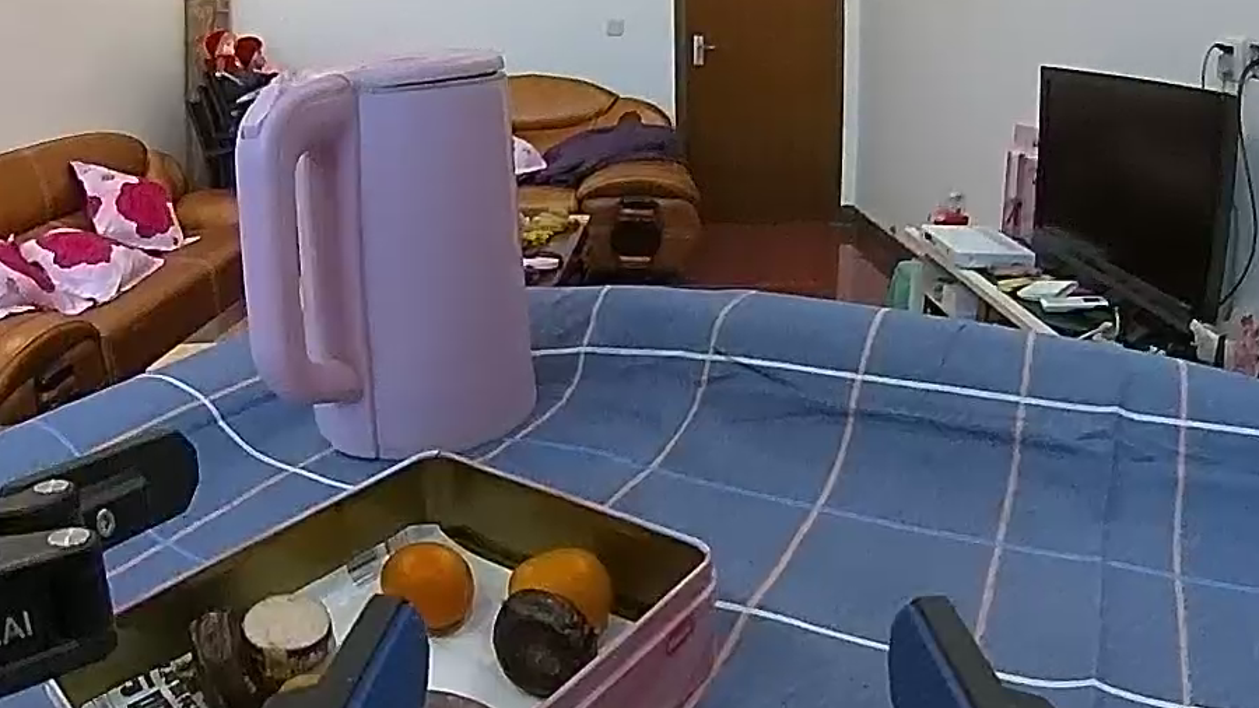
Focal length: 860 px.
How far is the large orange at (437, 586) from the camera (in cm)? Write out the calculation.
Physical span ≈ 3.6 cm
Endpoints: (395, 551), (467, 611)
Span in the image = √((467 − 395)² + (611 − 551)²) = 94 px
Distance = focal length × physical span / span in the image = 860 × 3.6 / 94 = 32.9 cm
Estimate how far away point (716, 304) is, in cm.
51.4
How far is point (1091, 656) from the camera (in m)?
0.29
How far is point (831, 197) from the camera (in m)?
4.41
